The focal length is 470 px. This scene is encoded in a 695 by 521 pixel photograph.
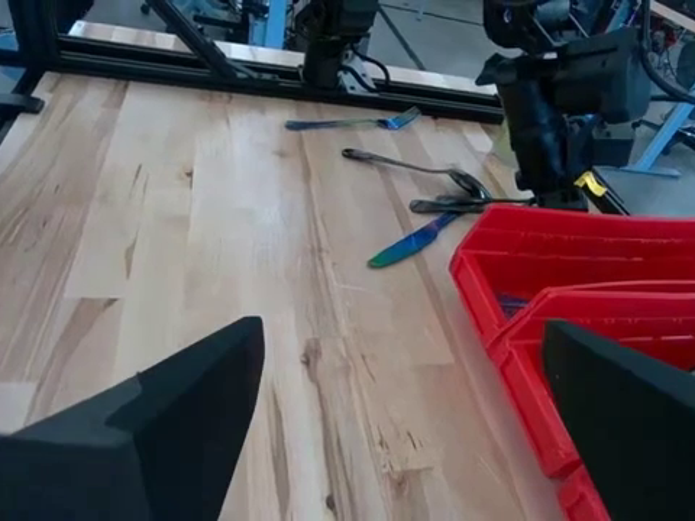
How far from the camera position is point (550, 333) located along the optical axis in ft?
0.338

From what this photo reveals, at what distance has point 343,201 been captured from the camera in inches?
20.65

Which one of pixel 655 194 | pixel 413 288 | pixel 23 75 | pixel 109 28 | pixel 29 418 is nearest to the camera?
pixel 29 418

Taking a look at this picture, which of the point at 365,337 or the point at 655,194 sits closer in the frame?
the point at 365,337

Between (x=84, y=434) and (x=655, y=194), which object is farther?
(x=655, y=194)

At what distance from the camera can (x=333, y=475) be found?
0.306 metres

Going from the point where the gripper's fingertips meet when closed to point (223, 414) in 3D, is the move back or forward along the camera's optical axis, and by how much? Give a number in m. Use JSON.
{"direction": "back", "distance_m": 0.026}

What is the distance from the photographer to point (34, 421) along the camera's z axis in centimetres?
29.2

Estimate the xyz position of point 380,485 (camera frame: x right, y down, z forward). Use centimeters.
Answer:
(2.2, 14.7, 30.7)

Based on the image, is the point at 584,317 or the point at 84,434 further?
the point at 584,317

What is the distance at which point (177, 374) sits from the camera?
7.4 centimetres

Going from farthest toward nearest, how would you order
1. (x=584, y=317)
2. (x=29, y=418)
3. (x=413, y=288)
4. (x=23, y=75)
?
(x=23, y=75), (x=413, y=288), (x=584, y=317), (x=29, y=418)

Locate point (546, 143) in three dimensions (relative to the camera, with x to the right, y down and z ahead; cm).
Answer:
(19.1, -11.2, 44.2)

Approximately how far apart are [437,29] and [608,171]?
221.0cm

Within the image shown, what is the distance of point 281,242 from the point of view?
45.6cm

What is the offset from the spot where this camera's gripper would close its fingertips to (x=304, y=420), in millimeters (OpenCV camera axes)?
(-44, 94, 221)

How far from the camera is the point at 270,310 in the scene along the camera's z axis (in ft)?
1.292

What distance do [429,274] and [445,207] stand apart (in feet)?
0.393

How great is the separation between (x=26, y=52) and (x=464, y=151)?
1.891ft

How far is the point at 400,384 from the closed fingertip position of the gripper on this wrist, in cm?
27.2

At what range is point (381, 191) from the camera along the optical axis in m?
0.558

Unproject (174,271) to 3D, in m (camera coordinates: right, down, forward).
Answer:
(-0.146, 0.009, 0.403)

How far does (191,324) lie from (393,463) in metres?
0.182

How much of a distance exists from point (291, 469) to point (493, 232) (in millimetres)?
253

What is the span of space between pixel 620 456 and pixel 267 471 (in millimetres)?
261

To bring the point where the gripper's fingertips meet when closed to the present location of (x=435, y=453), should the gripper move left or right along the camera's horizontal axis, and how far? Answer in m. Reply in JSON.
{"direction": "right", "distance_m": 0.048}

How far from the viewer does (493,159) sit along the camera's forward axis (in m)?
0.680
